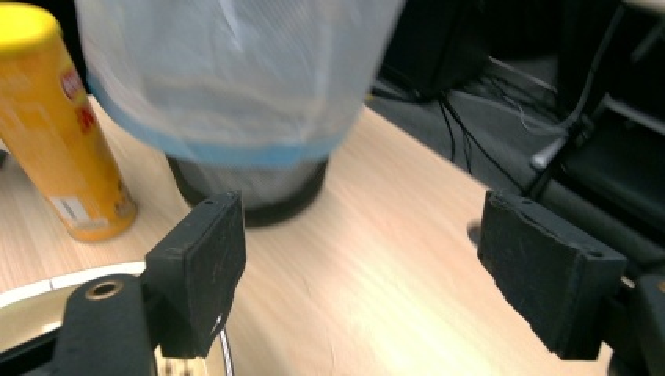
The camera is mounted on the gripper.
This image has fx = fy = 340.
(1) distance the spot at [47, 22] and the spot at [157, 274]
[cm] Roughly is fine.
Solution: 28
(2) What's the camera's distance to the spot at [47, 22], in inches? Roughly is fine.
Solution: 9
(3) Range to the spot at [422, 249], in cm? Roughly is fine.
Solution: 40
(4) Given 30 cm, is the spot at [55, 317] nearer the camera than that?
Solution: yes
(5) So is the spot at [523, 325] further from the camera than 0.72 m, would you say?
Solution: no
